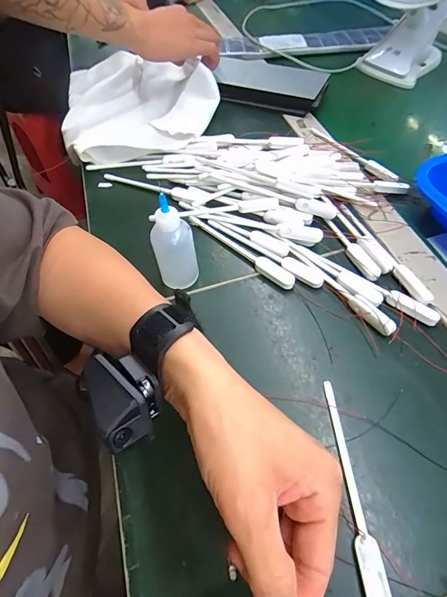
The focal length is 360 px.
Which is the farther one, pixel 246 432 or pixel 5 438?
pixel 5 438

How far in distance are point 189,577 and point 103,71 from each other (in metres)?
0.673

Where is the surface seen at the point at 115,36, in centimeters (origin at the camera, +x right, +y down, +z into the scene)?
(-12.7, -30.9, 39.9)

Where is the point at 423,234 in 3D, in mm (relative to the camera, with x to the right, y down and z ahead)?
(221, -72, 389)

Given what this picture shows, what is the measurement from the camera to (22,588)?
0.785ft

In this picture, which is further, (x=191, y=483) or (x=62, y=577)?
(x=62, y=577)

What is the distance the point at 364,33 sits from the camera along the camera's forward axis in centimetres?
62.3

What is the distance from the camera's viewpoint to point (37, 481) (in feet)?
0.894

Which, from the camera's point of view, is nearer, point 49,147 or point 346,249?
point 346,249

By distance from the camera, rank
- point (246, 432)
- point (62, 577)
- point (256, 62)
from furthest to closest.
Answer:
point (256, 62) > point (62, 577) > point (246, 432)

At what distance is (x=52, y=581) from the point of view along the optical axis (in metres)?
0.280

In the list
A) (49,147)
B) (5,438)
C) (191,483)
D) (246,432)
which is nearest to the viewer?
(246,432)

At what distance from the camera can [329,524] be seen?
185 millimetres

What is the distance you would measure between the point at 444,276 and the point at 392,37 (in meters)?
0.467

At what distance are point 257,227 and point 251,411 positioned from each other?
23.7 centimetres

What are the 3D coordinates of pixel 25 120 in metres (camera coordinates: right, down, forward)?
(-0.674, -0.609, 1.178)

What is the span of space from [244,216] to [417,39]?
18.06 inches

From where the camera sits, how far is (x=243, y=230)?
1.264ft

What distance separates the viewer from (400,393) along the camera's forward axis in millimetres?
294

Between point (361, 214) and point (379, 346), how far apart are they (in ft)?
0.516

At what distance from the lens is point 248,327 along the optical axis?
1.082ft

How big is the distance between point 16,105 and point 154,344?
129.9 cm

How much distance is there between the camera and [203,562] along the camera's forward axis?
0.243 meters
